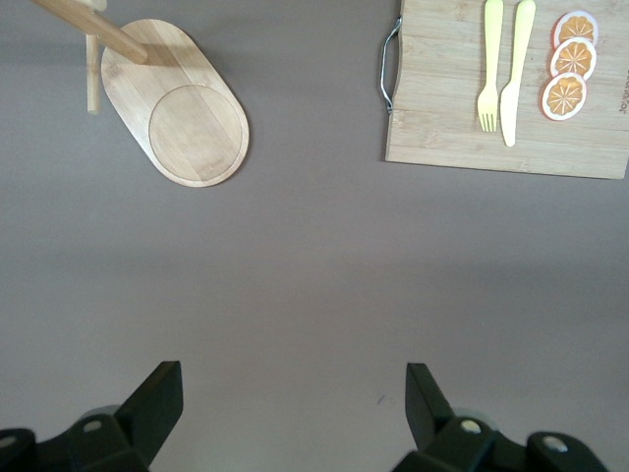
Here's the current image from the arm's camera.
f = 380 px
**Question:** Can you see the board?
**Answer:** Yes

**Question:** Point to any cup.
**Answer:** I can't find the cup in this picture.

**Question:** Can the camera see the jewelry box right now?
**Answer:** No

